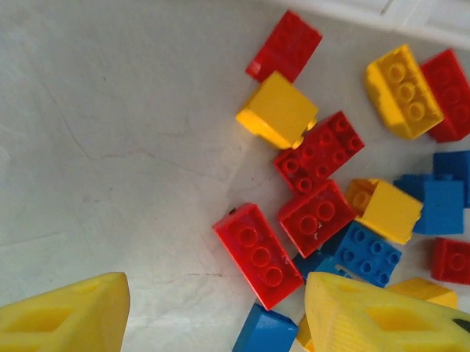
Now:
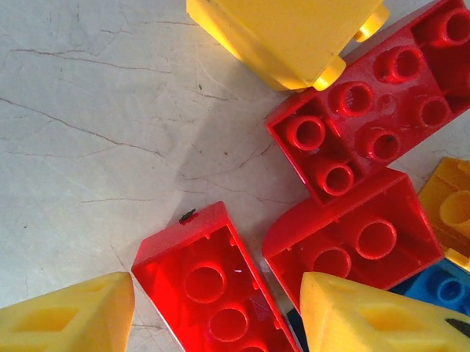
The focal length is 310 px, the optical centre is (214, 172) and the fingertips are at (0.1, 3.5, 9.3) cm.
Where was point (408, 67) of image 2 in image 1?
[327, 139]
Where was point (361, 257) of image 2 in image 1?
[320, 219]
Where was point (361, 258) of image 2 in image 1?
[321, 220]
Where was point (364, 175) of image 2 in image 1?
[315, 183]
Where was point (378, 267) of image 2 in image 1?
[328, 224]
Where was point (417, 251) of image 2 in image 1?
[344, 216]
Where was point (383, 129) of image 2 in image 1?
[320, 163]
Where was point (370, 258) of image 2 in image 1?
[324, 219]
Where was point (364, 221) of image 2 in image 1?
[319, 202]
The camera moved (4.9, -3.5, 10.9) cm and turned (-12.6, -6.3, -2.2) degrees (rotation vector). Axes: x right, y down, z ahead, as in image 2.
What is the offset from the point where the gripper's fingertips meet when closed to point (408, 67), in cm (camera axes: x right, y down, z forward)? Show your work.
Match in image 1: (327, 139)
Lens distortion: small
Corrected for the turn = (327, 139) rotated by (12.6, 6.3, 2.2) degrees = (377, 69)
Parallax in x = 377 - 408 = -31 px
Pixels from centre = 377 - 214 = 163 px
Depth = (focal length * move right - pixels from centre * move ahead) / parallax = (310 * 4.9 - 163 * 10.9) / (-31) = (1519 - 1776.7) / (-31) = -257.7 / (-31) = 8.3 cm
Right of the camera = (x - centre x) * depth / focal length = (408 - 214) * 8.3 / 310 = 5.2 cm
Down from the camera = (y - centre y) * depth / focal length = (67 - 172) * 8.3 / 310 = -2.8 cm
From the fingertips = (right, down, depth) - fingertips = (5.2, -2.8, 8.3) - (0.1, 3.5, 9.3) = (5.1, -6.3, -1.0) cm
Would the fingertips close on that exact spot? no
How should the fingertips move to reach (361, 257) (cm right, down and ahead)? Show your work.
Match in image 1: (320, 219)
Lens distortion: small
Corrected for the turn = (320, 219) rotated by (12.6, 6.3, 2.2) degrees = (358, 156)
Parallax in y = 156 - 257 = -101 px
Pixels from centre = 156 - 172 = -16 px
Depth = (focal length * move down - pixels from centre * move ahead) / parallax = (310 * (-3.5) - (-16) * 10.9) / (-101) = (-1085 - (-174.4)) / (-101) = -910.6 / (-101) = 9.0 cm
Right of the camera = (x - centre x) * depth / focal length = (361 - 214) * 9.0 / 310 = 4.3 cm
Down from the camera = (y - centre y) * depth / focal length = (257 - 172) * 9.0 / 310 = 2.5 cm
From the fingertips = (right, down, depth) - fingertips = (4.3, 2.5, 9.0) - (0.1, 3.5, 9.3) = (4.2, -1.0, -0.3) cm
Would the fingertips close on that exact spot? maybe
